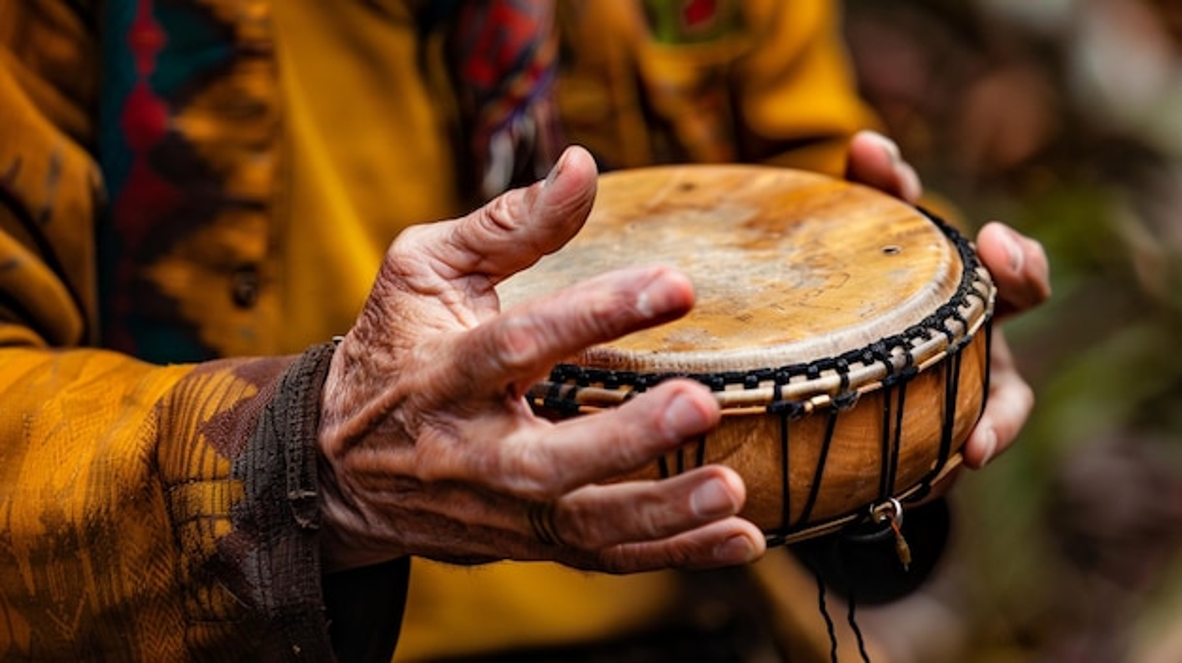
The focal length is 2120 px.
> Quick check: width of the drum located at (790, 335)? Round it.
Approximately 18 cm.
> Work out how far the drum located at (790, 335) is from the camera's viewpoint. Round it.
It's about 84 cm away.
